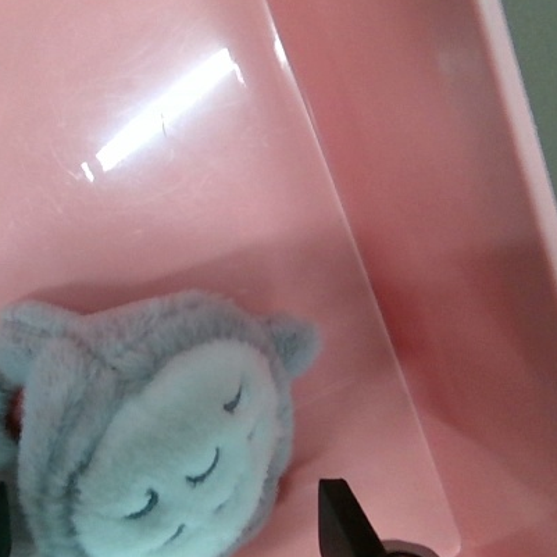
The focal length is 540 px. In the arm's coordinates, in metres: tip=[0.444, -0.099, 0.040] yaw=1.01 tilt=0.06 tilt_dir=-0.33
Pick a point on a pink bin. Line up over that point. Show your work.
Pink bin: pixel (95, 134)
Where the gripper would land: (163, 490)
Error right in the image ≈ -0.021 m
Error up in the image ≈ 0.109 m
Image right, in the arm's axes = (cos(yaw), sin(yaw)) = (cos(1.01), sin(1.01)) = (0.532, 0.847)
Image up, in the arm's axes = (-sin(yaw), cos(yaw)) = (-0.847, 0.532)
Move = error right * image right + error up * image up = -0.021 * (0.532, 0.847) + 0.109 * (-0.847, 0.532) = (-0.103, 0.040) m
New position = tip + move = (0.444, -0.099) + (-0.103, 0.040) = (0.341, -0.059) m
Distance to move = sqrt((-0.103)^2 + 0.040^2) = 0.110 m
Lined up to begin with (within 0.02 m)? 0.110 >= 0.02, so no
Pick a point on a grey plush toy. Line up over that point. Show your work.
Grey plush toy: pixel (154, 452)
Where the gripper would land: (163, 490)
Error right in the image ≈ 0.001 m
Error up in the image ≈ 0.025 m
Image right, in the arm's axes = (cos(yaw), sin(yaw)) = (cos(1.01), sin(1.01)) = (0.532, 0.847)
Image up, in the arm's axes = (-sin(yaw), cos(yaw)) = (-0.847, 0.532)
Move = error right * image right + error up * image up = 0.001 * (0.532, 0.847) + 0.025 * (-0.847, 0.532) = (-0.021, 0.014) m
New position = tip + move = (0.444, -0.099) + (-0.021, 0.014) = (0.423, -0.085) m
Distance to move = sqrt((-0.021)^2 + 0.014^2) = 0.025 m
Lined up to begin with (within 0.02 m)? 0.025 >= 0.02, so no
